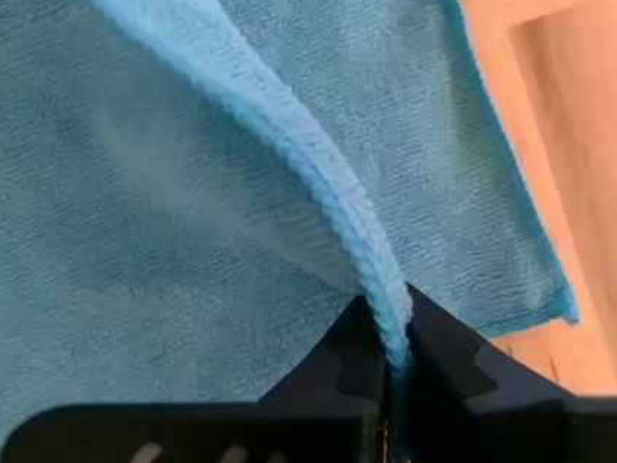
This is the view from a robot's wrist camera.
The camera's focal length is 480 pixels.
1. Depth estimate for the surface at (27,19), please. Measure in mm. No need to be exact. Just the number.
155
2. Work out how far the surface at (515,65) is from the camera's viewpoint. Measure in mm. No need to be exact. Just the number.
155
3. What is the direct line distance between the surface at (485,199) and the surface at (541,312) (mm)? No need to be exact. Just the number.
44
